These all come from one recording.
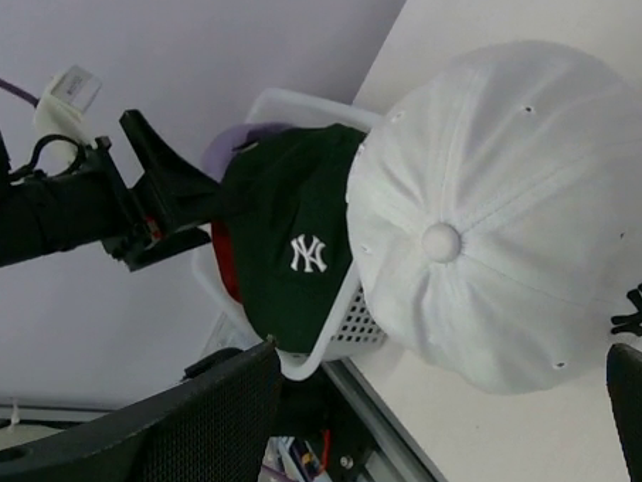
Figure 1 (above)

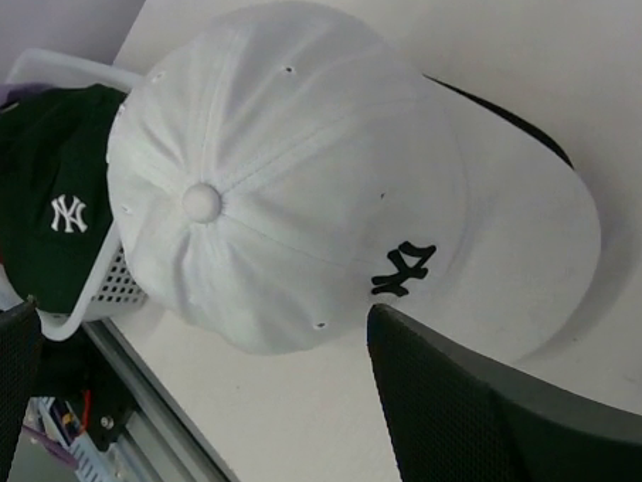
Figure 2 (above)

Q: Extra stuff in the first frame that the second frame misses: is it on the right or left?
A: left
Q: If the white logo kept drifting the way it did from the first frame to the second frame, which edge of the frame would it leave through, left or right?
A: left
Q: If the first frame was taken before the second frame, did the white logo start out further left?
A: no
